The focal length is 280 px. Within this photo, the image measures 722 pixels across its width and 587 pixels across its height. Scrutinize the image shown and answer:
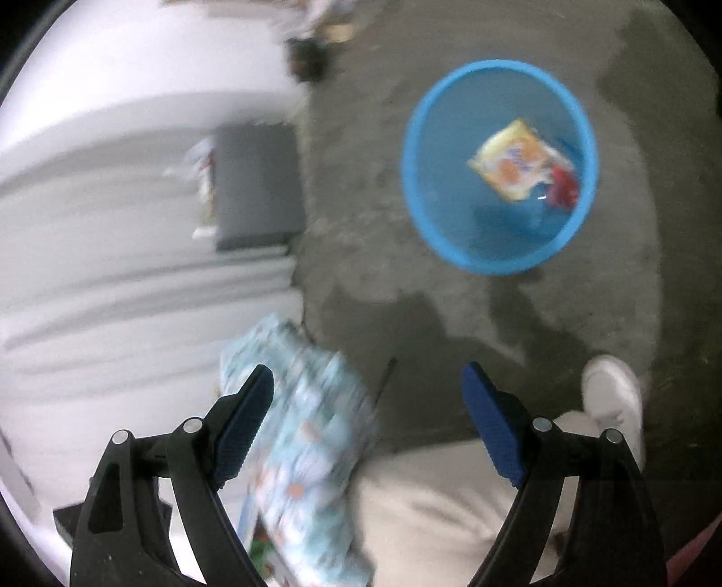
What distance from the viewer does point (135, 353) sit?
99.4 cm

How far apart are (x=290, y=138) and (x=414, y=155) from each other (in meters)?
1.064

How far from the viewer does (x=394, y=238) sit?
0.722m

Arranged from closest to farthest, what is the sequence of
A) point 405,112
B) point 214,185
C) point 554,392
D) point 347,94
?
point 554,392
point 405,112
point 347,94
point 214,185

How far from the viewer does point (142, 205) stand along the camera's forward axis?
103.7 centimetres

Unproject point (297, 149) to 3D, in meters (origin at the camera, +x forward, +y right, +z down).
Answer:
(1.124, -0.305, -0.681)

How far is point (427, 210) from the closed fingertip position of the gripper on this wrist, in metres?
0.246

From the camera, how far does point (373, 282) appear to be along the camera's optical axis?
2.759ft

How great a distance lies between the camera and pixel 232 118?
106.8 cm

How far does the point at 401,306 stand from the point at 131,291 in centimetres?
115.2

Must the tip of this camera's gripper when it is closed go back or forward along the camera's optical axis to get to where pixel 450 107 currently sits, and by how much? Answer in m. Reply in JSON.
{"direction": "forward", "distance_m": 0.125}

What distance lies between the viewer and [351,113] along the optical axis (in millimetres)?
773

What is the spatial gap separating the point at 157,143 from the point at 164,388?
1.290 metres

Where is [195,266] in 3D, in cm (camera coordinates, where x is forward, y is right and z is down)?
(112.0, -78.3, -14.9)

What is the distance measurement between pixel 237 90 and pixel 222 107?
0.489ft

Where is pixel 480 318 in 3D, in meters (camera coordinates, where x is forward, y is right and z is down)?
(0.522, 0.231, 0.039)

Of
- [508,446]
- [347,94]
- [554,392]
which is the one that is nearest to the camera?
[508,446]

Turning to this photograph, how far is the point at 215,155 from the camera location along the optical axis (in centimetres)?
94.6

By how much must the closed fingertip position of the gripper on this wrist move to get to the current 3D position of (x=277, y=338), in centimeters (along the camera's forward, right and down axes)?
(43.9, -18.4, 4.7)

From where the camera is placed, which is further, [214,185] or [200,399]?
[200,399]

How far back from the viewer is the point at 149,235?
106.4 cm

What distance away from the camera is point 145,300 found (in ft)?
3.289

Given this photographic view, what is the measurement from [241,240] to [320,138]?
0.540 m

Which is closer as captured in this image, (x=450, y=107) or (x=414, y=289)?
(x=450, y=107)

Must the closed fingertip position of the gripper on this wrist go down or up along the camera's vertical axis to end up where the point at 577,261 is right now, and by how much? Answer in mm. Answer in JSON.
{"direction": "up", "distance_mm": 93}

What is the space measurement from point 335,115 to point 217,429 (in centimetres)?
106.5

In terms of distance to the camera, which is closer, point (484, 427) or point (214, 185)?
point (484, 427)
